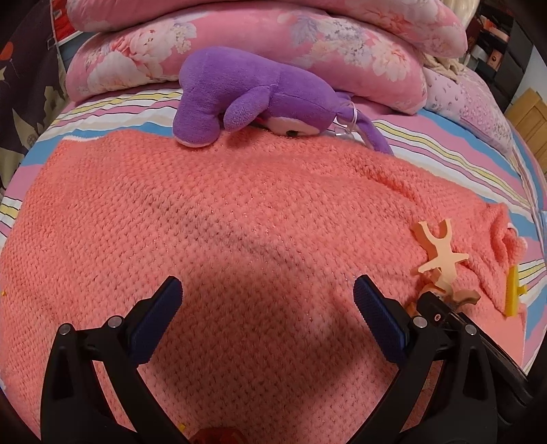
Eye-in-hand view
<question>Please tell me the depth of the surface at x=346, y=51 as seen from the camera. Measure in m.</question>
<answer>Approximately 0.199 meters</answer>
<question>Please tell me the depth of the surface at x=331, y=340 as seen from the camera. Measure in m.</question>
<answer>Approximately 0.130 meters</answer>
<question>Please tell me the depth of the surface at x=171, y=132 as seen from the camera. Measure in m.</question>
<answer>Approximately 0.208 meters</answer>
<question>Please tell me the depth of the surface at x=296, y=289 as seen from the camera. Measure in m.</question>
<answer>Approximately 0.146 meters</answer>
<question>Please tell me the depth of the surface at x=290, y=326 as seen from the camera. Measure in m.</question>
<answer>Approximately 0.134 meters</answer>
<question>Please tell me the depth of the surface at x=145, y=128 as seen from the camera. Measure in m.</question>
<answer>Approximately 0.215 meters</answer>
